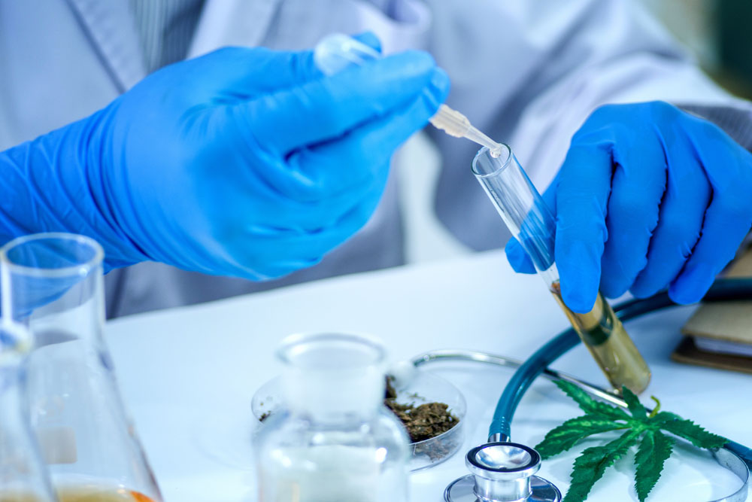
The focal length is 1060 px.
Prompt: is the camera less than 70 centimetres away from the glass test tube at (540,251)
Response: yes

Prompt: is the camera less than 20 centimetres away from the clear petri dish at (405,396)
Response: no

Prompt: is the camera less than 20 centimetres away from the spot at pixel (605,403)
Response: no

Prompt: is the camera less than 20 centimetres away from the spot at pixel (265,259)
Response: no

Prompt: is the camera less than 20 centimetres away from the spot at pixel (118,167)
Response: no

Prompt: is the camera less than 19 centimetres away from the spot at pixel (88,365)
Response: no

